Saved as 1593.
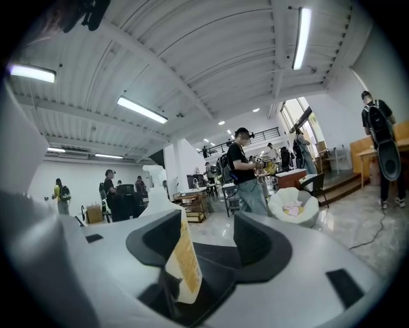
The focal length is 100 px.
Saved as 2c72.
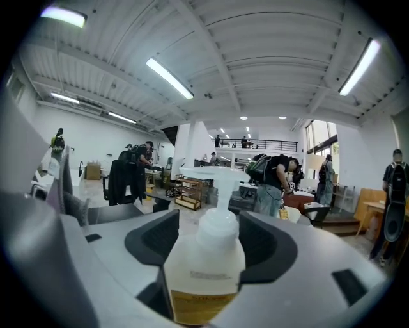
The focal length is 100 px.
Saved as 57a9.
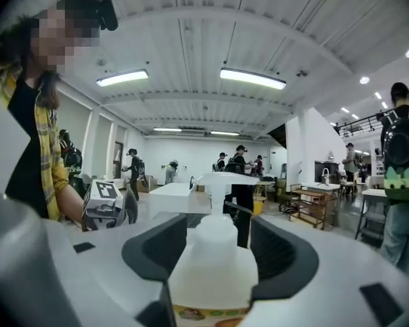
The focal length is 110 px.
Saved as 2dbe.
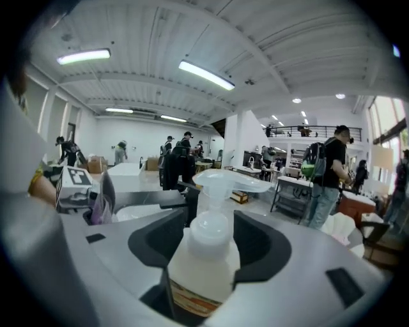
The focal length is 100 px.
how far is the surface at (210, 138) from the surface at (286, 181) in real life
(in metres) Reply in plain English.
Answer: Straight-line distance, the surface at (286, 181) to the surface at (210, 138): 4.79 m.
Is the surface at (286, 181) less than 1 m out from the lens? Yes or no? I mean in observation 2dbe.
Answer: No.
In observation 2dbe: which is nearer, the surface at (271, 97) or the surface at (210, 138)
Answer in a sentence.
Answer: Depth-wise, of the surface at (271, 97) and the surface at (210, 138), the nearer is the surface at (271, 97).
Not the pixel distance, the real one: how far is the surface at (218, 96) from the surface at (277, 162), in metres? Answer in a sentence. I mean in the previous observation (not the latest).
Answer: The segment joining the surface at (218, 96) and the surface at (277, 162) has a length of 4.27 m.
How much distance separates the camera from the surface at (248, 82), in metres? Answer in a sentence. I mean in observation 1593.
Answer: Relative to the camera, the surface at (248, 82) sits at a depth of 1.84 m.
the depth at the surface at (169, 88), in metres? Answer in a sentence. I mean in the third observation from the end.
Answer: The camera sees the surface at (169, 88) at a depth of 2.08 m.
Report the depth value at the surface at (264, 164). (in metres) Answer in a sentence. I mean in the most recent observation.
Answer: The surface at (264, 164) lies at roughly 3.30 m from the camera.
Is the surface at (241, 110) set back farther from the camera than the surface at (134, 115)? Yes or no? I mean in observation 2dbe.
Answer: No.
